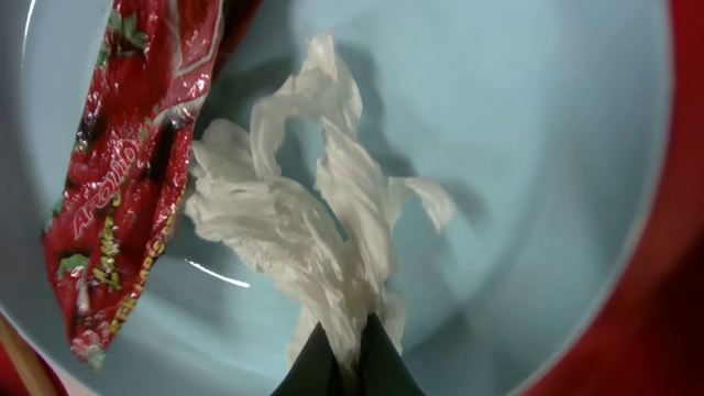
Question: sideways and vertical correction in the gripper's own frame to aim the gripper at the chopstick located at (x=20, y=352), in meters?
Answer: 0.126 meters to the left / 0.039 meters down

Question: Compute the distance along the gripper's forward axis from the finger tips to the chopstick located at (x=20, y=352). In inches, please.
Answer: roughly 1.0 inches

